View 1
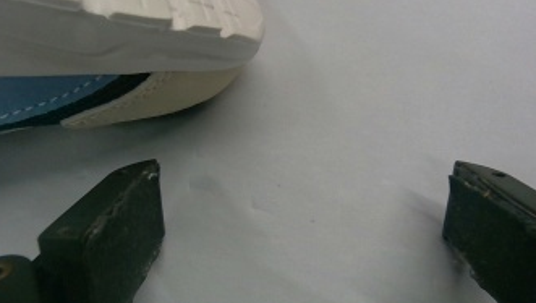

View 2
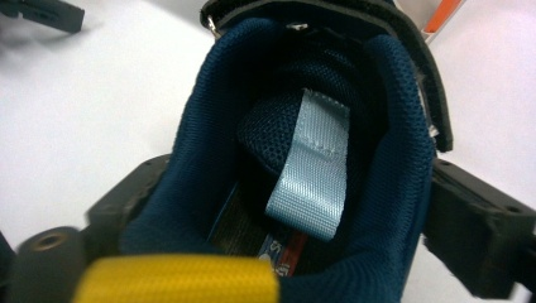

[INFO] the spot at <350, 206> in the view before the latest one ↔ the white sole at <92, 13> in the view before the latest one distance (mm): 82
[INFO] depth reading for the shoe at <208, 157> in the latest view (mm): 74
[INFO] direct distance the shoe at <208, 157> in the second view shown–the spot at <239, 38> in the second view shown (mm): 33
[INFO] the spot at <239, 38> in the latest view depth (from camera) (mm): 72
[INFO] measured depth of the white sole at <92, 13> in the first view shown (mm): 61
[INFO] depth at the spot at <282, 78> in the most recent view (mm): 87
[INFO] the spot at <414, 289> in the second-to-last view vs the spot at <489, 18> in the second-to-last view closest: spot at <414, 289> in the second-to-last view
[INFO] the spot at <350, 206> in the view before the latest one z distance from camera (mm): 107
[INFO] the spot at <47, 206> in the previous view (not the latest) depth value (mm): 104
